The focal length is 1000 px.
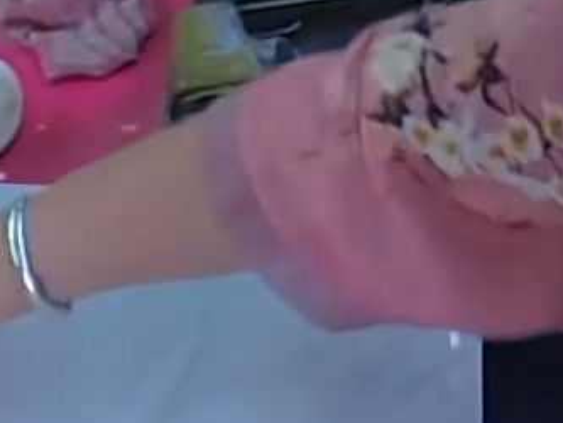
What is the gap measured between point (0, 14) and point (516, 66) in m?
0.51

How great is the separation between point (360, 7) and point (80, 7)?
0.20 metres

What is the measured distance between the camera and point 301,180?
0.40 m

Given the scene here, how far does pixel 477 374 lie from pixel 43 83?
359mm

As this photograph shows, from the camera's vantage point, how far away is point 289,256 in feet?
1.38

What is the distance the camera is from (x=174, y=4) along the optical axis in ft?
2.36

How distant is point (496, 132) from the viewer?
32.3 cm

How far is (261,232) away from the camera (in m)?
0.42

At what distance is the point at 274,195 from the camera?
40.7 cm

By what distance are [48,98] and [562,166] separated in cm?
44.6

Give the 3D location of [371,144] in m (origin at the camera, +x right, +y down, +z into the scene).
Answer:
(0.033, -0.025, 0.370)

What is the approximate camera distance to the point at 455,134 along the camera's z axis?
1.120ft

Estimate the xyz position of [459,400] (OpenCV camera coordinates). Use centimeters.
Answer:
(8.7, 9.2, 49.4)

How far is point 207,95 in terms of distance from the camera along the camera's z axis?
0.58 meters

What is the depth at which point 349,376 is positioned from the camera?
51.5cm

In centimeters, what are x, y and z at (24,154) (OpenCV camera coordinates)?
(-17.0, -3.8, 65.3)

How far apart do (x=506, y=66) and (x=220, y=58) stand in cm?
30.9
